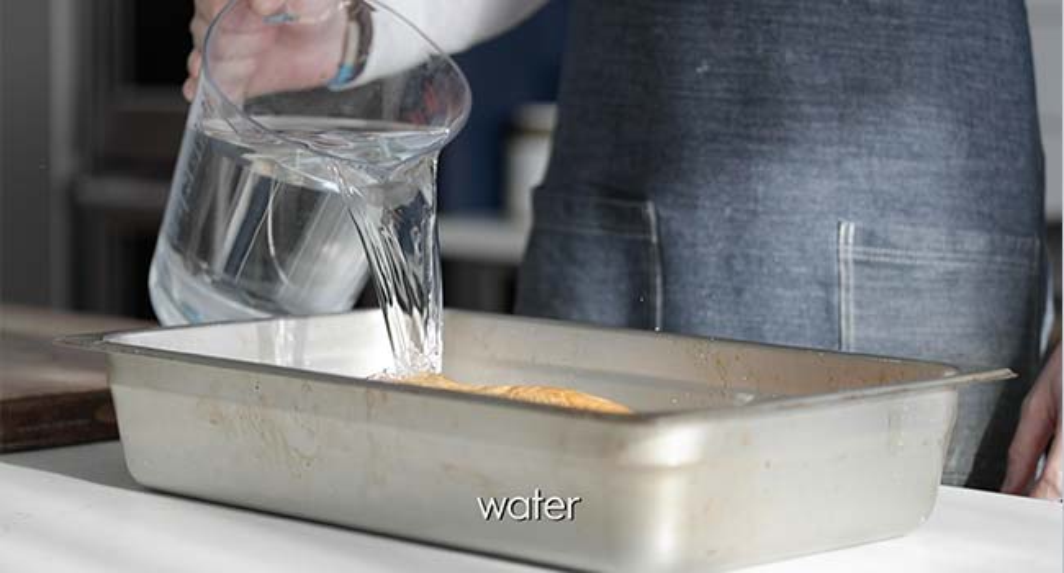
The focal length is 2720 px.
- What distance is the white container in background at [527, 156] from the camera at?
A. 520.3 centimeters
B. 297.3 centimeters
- B.
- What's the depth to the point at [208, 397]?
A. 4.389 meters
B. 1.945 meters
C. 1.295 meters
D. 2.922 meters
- C.
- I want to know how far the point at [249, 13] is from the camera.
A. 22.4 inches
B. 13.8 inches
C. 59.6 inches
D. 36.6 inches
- C.
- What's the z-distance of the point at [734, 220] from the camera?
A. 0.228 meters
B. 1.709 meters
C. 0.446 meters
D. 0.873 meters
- B.
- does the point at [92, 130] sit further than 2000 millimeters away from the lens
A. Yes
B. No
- A.
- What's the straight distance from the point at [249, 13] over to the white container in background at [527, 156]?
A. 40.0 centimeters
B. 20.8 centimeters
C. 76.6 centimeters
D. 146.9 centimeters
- D.
